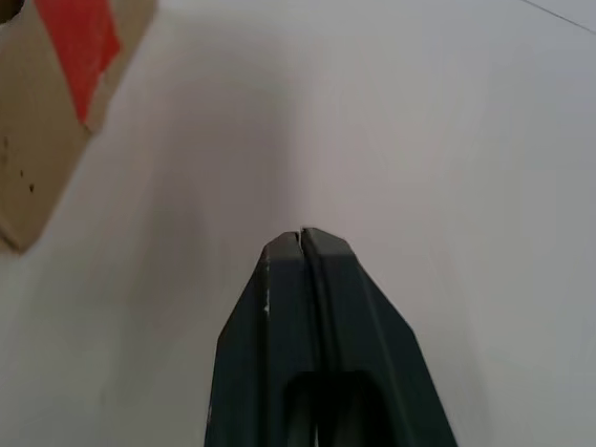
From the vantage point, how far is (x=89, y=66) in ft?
0.443

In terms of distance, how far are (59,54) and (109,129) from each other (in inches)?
1.57

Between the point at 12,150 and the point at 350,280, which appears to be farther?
the point at 12,150

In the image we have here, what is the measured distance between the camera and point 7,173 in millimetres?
102

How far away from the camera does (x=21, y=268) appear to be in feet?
0.396

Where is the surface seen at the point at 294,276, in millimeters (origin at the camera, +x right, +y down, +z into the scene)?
(-1, 9, 70)

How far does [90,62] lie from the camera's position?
0.442ft

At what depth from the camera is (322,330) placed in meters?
0.062

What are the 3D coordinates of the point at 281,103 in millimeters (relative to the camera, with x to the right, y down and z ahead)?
(-7, -49, 169)

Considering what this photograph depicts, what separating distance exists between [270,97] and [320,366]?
133 millimetres

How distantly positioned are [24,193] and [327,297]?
0.095 meters

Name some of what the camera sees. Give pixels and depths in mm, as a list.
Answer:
- box [15,146]: 103 mm

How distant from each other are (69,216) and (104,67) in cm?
5.5

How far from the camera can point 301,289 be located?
6.8 cm

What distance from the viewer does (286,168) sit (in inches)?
6.03

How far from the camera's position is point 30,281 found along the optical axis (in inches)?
4.69

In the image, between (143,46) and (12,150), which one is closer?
(12,150)

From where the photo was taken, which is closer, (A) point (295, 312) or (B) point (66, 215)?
(A) point (295, 312)
